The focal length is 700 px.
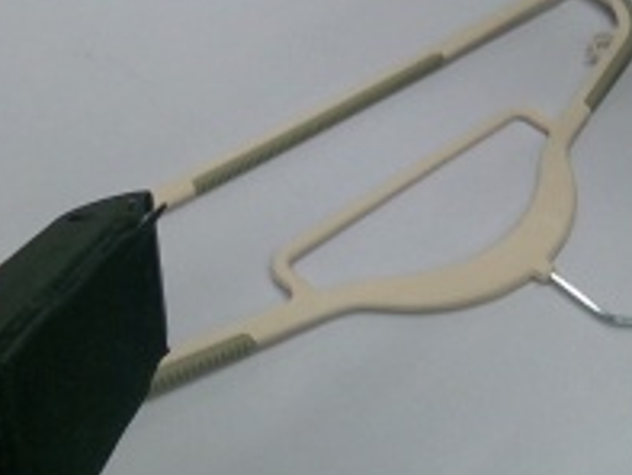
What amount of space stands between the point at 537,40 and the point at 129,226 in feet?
1.094

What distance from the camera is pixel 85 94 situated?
334 mm

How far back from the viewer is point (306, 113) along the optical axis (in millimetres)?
320

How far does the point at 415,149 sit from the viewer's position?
0.308m

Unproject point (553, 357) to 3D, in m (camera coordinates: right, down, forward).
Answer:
(0.081, 0.041, 0.235)

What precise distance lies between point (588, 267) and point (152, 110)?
8.02 inches

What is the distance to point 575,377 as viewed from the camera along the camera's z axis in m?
0.230

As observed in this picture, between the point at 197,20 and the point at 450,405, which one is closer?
the point at 450,405

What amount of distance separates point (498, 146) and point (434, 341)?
113 mm

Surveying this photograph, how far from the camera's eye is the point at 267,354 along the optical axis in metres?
0.238

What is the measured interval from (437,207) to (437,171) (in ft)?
0.071

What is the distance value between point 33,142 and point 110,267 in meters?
0.251

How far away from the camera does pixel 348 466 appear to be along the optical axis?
0.694 ft

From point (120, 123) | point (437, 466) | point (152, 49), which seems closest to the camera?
point (437, 466)

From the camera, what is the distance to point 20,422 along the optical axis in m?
0.068

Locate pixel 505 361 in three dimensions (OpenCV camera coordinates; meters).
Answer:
(0.065, 0.042, 0.235)

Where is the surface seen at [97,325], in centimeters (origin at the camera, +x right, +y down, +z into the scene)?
(-2.4, 1.0, 8.1)

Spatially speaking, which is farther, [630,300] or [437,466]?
[630,300]

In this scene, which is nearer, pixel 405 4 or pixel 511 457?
pixel 511 457

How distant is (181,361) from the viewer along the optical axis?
233 mm

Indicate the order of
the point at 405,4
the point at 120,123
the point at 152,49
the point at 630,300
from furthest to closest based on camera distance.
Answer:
1. the point at 405,4
2. the point at 152,49
3. the point at 120,123
4. the point at 630,300

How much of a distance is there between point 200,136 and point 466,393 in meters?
0.164

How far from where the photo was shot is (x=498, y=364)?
0.233 m
